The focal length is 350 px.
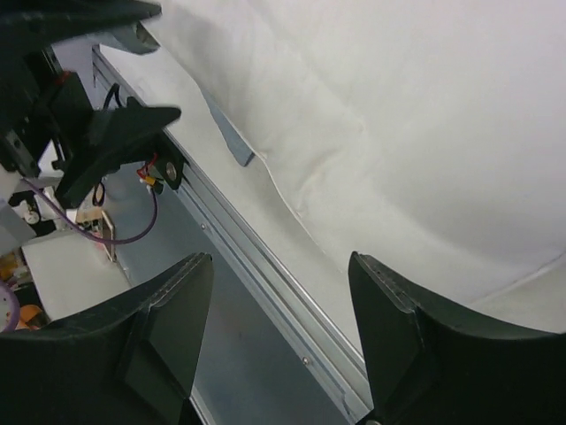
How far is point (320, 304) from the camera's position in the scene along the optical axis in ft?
1.209

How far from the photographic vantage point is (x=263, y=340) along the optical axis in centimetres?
47.9

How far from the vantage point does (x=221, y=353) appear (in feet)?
1.970

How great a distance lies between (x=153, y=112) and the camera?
0.303 meters

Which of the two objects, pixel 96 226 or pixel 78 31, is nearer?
pixel 78 31

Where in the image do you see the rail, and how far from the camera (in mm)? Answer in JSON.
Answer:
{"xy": [265, 266], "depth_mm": 429}

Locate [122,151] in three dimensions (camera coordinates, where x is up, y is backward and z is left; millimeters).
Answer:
(49, -284, 130)

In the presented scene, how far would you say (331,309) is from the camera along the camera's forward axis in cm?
35.8

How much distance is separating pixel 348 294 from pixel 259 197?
0.149 meters

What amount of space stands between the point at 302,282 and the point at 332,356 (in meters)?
0.085

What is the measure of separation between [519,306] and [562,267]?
0.122ft

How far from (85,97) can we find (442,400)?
32.6cm

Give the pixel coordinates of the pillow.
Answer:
(398, 115)

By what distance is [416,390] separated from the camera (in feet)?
0.252

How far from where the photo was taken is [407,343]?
8.3 centimetres

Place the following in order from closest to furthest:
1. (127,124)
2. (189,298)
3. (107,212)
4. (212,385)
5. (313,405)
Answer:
1. (189,298)
2. (127,124)
3. (313,405)
4. (212,385)
5. (107,212)

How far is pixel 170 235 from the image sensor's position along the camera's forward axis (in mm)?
646

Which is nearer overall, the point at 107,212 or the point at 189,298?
the point at 189,298

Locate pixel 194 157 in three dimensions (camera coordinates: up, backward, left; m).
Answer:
(0.078, -0.504, 0.126)
